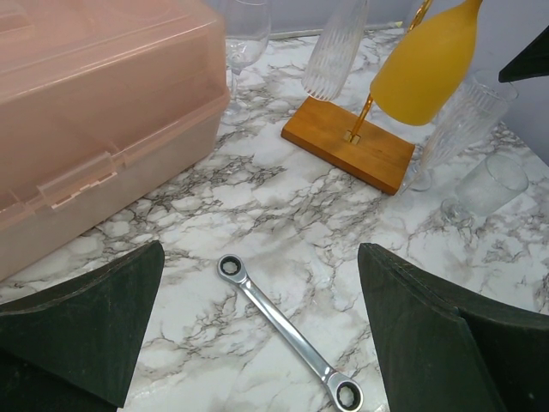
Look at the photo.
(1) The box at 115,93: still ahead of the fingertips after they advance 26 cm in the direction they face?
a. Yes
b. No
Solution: b. No
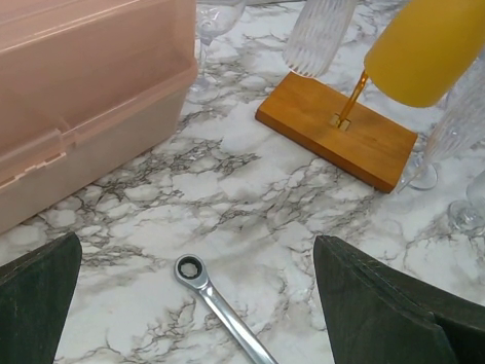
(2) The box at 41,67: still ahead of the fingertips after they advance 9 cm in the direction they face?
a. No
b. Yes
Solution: b. Yes
